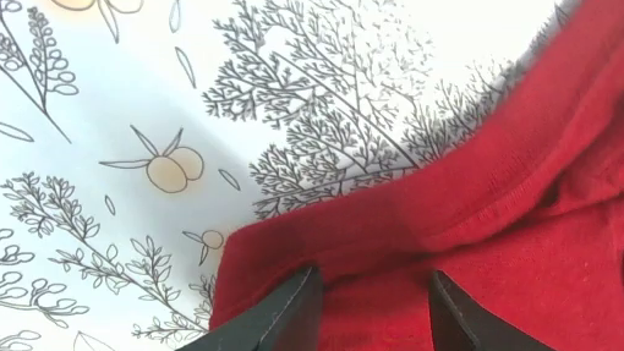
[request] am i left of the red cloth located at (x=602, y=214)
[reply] Yes
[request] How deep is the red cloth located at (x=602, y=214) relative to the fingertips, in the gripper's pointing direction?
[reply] Close to 1.3 cm.
